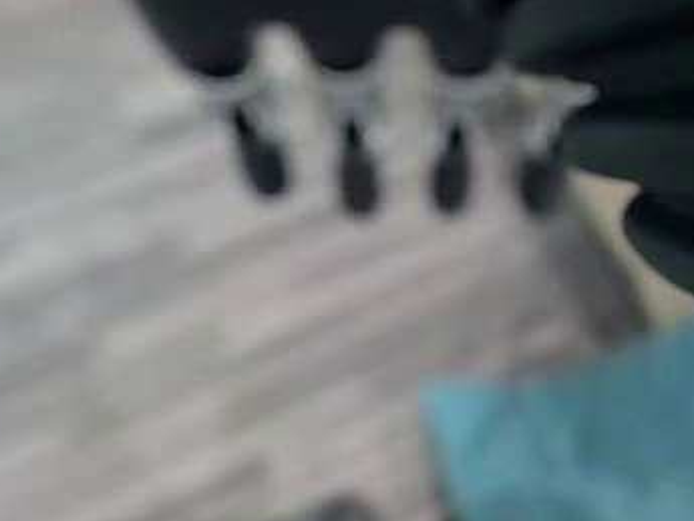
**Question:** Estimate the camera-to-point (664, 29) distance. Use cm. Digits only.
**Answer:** 6.5

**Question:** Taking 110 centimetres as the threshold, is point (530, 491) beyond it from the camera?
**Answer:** No.

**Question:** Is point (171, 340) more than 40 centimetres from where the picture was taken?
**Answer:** Yes.

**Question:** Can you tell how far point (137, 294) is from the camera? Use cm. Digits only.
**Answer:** 63.6

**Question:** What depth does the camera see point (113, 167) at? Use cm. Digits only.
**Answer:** 68.1

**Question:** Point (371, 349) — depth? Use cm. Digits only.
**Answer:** 62.0

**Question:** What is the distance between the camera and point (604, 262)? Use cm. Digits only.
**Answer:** 65.5

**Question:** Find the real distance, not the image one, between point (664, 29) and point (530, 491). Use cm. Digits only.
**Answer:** 54.3

